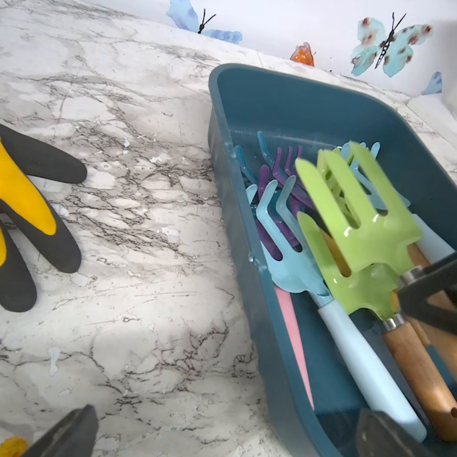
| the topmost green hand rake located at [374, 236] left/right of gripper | right |
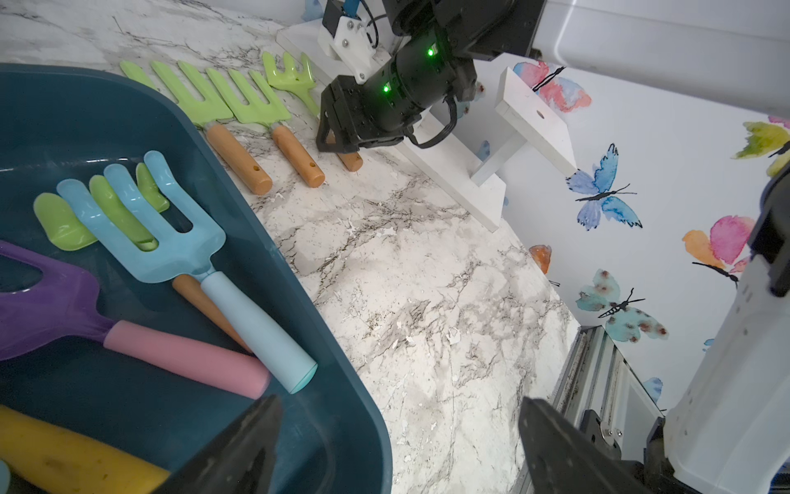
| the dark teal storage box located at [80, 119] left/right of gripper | left |
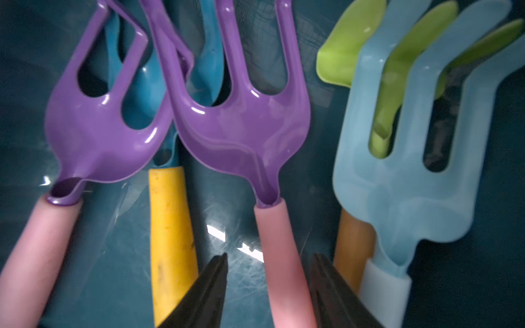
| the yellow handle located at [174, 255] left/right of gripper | left |
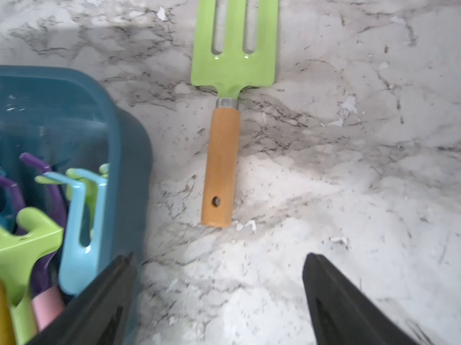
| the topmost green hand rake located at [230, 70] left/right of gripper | right |
